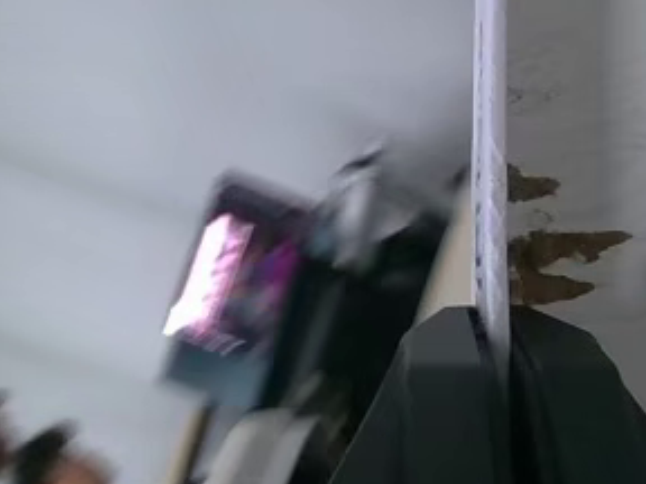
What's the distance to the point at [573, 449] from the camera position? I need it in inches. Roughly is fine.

3

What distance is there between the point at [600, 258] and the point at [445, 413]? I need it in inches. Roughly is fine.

2

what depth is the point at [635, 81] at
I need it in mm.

114

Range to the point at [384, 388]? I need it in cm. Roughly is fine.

8

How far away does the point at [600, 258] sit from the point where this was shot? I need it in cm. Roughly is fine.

11

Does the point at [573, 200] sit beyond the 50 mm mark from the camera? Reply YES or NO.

YES

